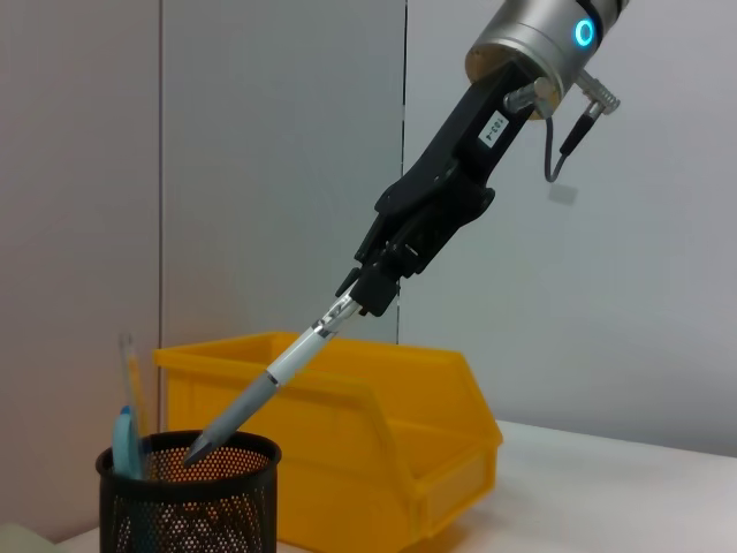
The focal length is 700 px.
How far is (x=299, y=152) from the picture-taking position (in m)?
0.68

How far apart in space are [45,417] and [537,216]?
0.56 m

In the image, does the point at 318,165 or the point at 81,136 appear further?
the point at 318,165

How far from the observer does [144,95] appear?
20.13 inches

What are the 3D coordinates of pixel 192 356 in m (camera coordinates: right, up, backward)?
(-0.119, -0.055, -0.499)

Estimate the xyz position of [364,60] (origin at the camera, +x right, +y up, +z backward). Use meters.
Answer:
(0.005, 0.244, -0.784)

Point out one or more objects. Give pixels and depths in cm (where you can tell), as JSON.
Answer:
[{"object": "black mesh pen holder", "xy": [190, 494]}, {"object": "white-and-grey pen", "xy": [267, 384], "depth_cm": 36.2}]

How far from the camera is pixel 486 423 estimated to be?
51.4 cm

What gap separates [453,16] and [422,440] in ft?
1.76

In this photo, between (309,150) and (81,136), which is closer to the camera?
(81,136)

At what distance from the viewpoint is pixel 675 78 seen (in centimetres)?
73.7

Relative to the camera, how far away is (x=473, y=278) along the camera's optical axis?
843 millimetres

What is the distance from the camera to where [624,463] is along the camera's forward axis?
2.176 feet

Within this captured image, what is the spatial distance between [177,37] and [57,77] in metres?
0.12

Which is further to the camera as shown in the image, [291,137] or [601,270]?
[601,270]

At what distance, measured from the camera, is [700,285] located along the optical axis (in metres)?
0.73

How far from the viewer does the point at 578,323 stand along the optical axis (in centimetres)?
79.0

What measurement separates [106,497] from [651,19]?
0.71 m
